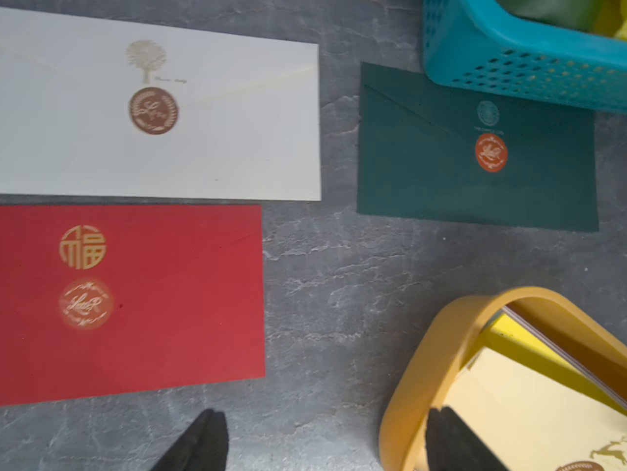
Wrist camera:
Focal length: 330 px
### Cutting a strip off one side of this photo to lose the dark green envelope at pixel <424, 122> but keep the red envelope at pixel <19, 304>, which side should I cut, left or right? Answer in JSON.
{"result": "right"}

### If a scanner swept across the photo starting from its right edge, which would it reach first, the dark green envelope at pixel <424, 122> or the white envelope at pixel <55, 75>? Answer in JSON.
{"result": "the dark green envelope"}

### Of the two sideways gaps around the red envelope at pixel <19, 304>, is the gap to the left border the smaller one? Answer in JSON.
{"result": "yes"}

